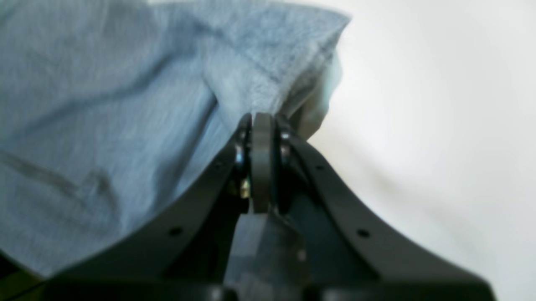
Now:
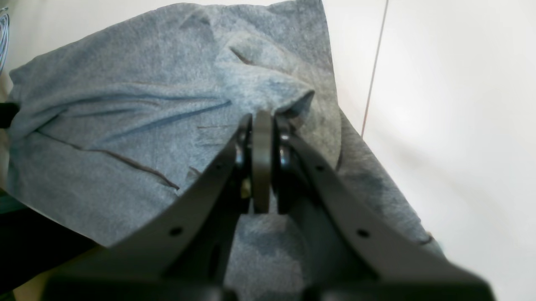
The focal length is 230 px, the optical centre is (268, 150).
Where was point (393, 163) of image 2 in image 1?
hidden
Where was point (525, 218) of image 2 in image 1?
[406, 206]
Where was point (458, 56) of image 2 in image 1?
[341, 62]
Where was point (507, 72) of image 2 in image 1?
[380, 75]
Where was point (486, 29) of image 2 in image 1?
[361, 38]
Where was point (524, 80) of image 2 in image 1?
[393, 83]
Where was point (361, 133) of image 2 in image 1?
hidden
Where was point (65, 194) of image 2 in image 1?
out of view
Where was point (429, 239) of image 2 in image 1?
hidden
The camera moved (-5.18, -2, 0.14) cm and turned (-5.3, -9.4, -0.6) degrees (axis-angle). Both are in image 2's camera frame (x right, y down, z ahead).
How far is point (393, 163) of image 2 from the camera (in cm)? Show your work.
Match in image 1: hidden, so can't triangulate
Estimated depth ≈ 19.8 cm
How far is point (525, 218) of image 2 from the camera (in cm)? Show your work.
Match in image 1: (406, 206)
Lens distortion: too large to triangulate
Estimated depth ≈ 16.9 cm
